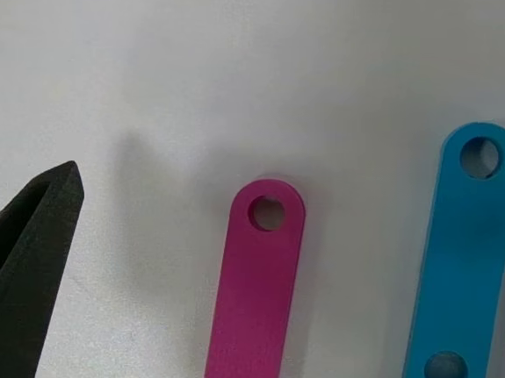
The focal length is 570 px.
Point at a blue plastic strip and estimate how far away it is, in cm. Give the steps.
Location: (473, 201)
Opposite edges: (415, 309), (493, 323)
Size in the image = √((493 - 415)² + (323 - 309)²) = 79 px
Real size ≈ 1.8 cm
Depth = focal length · real size / size in the image = 570 · 1.8 / 79 = 13.0 cm
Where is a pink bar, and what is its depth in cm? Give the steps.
Location: (263, 251)
Opposite edges: (211, 338), (283, 350)
Size in the image = √((283 - 211)² + (350 - 338)²) = 73 px
Real size ≈ 1.8 cm
Depth = focal length · real size / size in the image = 570 · 1.8 / 73 = 14.1 cm
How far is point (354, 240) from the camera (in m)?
0.144
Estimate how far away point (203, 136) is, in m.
0.149
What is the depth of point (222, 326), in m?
0.141
